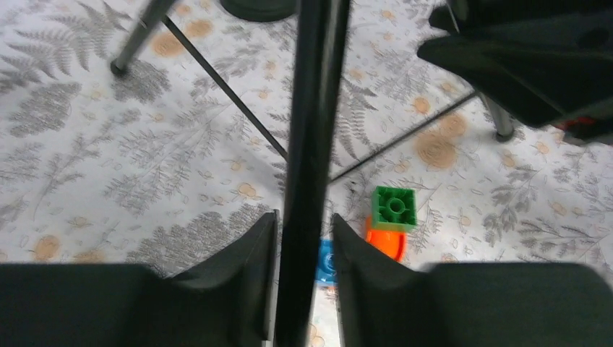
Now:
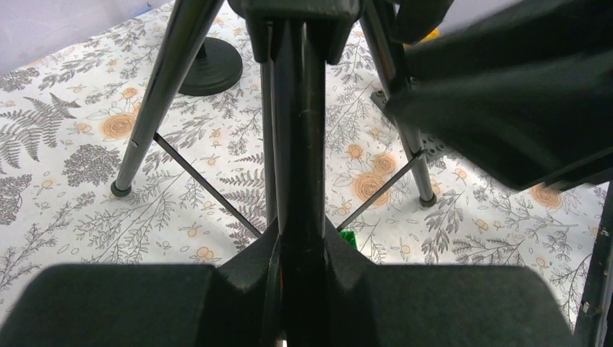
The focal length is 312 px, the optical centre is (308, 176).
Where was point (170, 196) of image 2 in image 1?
[217, 125]
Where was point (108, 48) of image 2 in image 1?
out of view
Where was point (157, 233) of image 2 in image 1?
[200, 162]
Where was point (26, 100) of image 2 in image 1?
[80, 7]
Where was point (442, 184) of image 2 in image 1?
[517, 157]
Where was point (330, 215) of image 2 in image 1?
[386, 171]
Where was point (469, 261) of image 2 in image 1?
[537, 246]
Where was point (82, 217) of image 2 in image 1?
[127, 134]
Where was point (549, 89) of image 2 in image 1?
moved
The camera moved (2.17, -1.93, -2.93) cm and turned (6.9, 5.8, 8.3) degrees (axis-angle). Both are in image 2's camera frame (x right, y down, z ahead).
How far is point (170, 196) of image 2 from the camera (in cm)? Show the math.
Match in image 1: (217, 125)
Lens distortion: small
With the camera's turn undone = (217, 125) rotated by (-6.9, -5.8, -8.3) degrees = (179, 178)
Shift in y = 178 - 196 = -18 px
Pixels from centre = 178 - 176 = 2 px
Depth = (focal length * move down - pixels from centre * move ahead) / shift = (312 * (-1.93) - 2 * (-2.93)) / (-18) = (-602.16 - (-5.86)) / (-18) = -596.3 / (-18) = 33.1 cm
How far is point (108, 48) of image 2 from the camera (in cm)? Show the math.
Match in image 1: out of view, so can't triangulate
Depth by eye ≈ 45.2 cm
